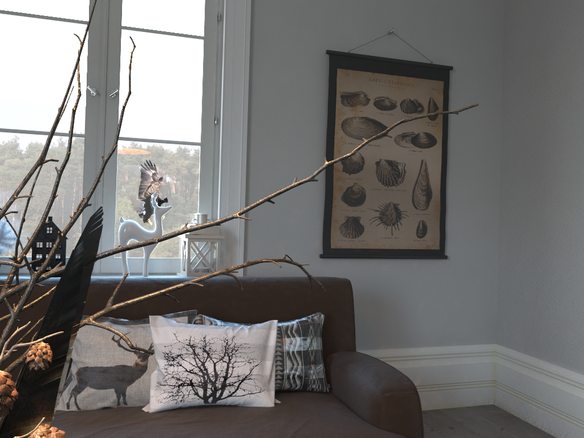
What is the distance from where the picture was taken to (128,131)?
254 cm

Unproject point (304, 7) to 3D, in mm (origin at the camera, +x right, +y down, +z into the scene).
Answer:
(67, -1137, 2765)

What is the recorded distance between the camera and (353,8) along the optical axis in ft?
9.34

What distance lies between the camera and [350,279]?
2.84m

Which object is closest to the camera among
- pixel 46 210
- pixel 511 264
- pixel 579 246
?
pixel 46 210

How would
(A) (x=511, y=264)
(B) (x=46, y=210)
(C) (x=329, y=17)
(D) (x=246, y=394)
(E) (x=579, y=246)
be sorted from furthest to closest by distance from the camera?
(A) (x=511, y=264), (C) (x=329, y=17), (E) (x=579, y=246), (D) (x=246, y=394), (B) (x=46, y=210)

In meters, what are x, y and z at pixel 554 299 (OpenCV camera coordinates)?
(1.39, 0.45, 2.69)

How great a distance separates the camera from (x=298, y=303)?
2102 mm

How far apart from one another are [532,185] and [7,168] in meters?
2.75

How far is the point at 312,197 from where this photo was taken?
277 centimetres

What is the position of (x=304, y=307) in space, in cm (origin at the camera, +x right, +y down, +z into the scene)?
(5, 38, 210)

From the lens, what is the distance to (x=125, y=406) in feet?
5.57

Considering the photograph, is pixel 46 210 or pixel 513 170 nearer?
pixel 46 210

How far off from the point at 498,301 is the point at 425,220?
28.4 inches

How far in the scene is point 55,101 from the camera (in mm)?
2449

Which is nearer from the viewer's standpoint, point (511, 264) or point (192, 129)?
point (192, 129)

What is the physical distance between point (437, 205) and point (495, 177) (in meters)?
0.47

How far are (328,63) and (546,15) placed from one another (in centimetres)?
123

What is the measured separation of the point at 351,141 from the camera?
9.17 feet

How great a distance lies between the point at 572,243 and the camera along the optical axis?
2.58 meters

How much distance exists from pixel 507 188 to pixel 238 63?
5.75ft

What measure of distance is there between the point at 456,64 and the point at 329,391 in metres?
2.09

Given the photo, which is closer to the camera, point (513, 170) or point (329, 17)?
point (329, 17)
